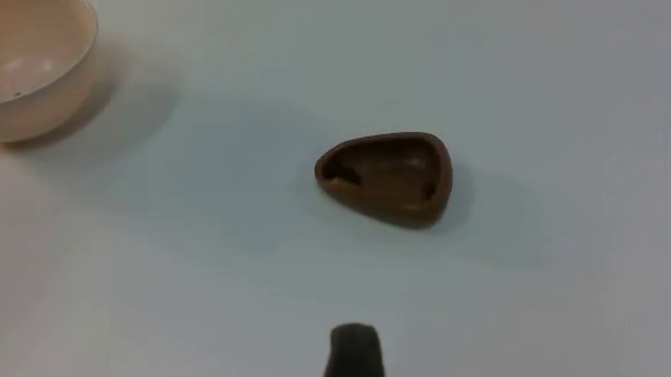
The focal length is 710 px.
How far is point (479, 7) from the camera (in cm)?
63.7
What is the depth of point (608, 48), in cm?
59.0
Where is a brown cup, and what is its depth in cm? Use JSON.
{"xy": [387, 177], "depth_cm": 50.1}
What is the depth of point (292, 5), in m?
0.655
